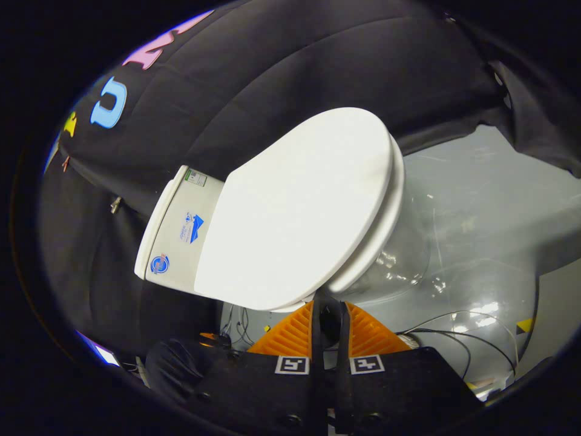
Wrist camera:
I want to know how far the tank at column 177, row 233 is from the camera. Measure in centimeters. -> The camera is 45.0cm from the tank at column 177, row 233.
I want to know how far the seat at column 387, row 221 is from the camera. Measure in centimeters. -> The camera is 15.0cm from the seat at column 387, row 221.
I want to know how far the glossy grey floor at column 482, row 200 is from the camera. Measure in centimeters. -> The camera is 36.4cm from the glossy grey floor at column 482, row 200.
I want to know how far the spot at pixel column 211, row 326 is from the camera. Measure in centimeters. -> The camera is 120.1cm from the spot at pixel column 211, row 326.
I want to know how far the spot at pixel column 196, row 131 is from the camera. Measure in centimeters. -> The camera is 61.0cm from the spot at pixel column 196, row 131.
